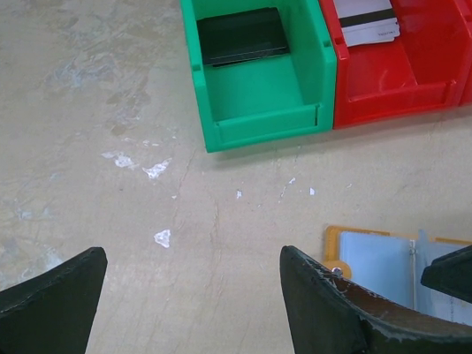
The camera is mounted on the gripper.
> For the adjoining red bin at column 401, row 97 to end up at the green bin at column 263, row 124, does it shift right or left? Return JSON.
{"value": "left"}
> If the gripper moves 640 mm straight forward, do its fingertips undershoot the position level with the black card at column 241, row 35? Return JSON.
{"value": false}
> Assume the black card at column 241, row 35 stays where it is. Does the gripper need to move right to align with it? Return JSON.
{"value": true}
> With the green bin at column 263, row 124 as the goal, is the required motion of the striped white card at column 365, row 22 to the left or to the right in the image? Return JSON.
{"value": "left"}
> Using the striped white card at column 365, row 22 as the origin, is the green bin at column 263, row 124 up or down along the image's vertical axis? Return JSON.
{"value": "down"}
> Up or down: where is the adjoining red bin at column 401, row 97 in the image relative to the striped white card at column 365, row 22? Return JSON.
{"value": "down"}
